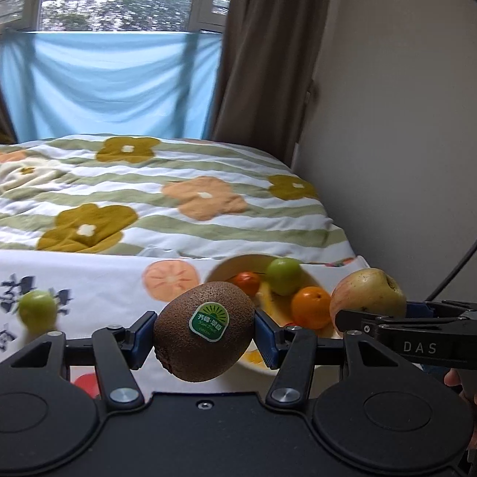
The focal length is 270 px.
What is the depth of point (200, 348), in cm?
12.0
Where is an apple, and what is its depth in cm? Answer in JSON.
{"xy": [369, 294], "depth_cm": 17.9}
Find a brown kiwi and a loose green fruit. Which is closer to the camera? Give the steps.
Brown kiwi: pixel (204, 330), depth ≈ 12.2 cm
Loose green fruit: pixel (37, 310), depth ≈ 26.5 cm
Comparison: 12.2 < 26.5
Closer: brown kiwi
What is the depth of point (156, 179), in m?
0.936
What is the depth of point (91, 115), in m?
1.300
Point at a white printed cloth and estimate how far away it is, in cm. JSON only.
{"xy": [100, 286], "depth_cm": 35.4}
